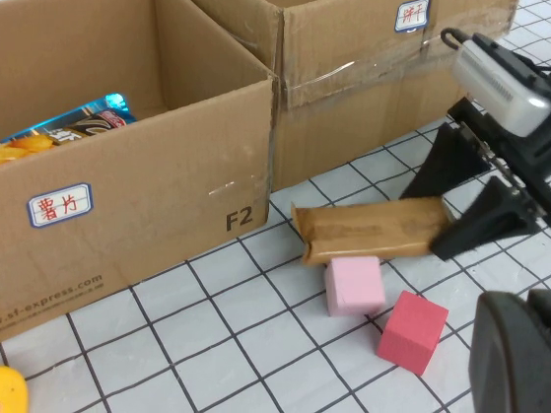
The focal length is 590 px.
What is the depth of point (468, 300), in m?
0.47
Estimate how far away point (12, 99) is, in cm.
53.7
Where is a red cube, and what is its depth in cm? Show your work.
Location: (411, 331)
Edges: (397, 364), (428, 300)
Apparent size = sqrt((428 - 397)^2 + (364 - 300)^2) = 71 px
Physical size: about 4.9 cm
Distance = focal length * physical size / apparent size = 590 * 4.9 / 71 = 40.7 cm
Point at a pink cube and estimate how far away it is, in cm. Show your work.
Location: (355, 285)
Edges: (325, 286), (383, 286)
Apparent size = 383 - 325 = 58 px
Physical size: about 4.3 cm
Distance = focal length * physical size / apparent size = 590 * 4.3 / 58 = 43.7 cm
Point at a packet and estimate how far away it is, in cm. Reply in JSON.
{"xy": [370, 228], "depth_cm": 46.0}
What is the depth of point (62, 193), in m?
0.37
